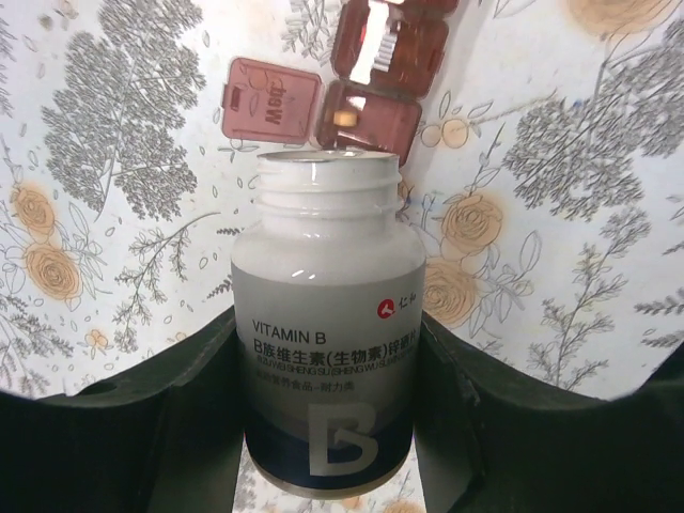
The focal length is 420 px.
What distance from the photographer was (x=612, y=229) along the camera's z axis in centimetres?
18.3

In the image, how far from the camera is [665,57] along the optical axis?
0.506ft

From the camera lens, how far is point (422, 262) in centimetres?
10.3

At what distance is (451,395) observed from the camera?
0.281 ft

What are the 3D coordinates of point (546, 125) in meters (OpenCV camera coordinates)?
(0.088, -0.056, 0.172)

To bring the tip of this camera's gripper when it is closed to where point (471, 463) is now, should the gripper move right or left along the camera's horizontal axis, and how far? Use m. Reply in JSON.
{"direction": "right", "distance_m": 0.026}

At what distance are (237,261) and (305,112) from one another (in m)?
0.088

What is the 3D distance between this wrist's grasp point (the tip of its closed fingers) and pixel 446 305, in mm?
88

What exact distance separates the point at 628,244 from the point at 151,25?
0.776ft

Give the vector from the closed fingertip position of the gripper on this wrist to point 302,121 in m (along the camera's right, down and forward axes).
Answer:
(-0.011, -0.073, 0.017)

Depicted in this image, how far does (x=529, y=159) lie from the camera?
17.9 cm

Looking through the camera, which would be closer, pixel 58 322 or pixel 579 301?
pixel 579 301

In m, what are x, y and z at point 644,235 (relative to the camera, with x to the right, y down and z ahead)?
(0.136, -0.011, 0.181)

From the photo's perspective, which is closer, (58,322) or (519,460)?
(519,460)

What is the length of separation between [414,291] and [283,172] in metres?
0.041

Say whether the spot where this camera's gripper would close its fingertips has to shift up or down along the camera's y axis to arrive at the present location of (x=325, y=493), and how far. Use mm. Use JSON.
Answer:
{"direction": "down", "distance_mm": 42}

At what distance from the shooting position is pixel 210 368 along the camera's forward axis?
0.313 ft

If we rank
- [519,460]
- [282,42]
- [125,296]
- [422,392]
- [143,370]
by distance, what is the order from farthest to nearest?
[125,296] > [282,42] > [422,392] > [143,370] > [519,460]

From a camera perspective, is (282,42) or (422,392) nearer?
(422,392)

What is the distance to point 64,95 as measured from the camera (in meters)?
0.213

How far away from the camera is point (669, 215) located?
6.91 inches

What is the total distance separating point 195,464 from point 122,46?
0.194 meters

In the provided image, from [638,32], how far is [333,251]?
0.501ft

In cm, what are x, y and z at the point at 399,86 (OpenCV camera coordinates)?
(2.5, -6.6, 15.9)

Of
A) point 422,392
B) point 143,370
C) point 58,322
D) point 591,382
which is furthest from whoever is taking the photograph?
point 58,322

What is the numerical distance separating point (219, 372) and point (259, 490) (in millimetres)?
254

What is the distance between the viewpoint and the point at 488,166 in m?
0.183
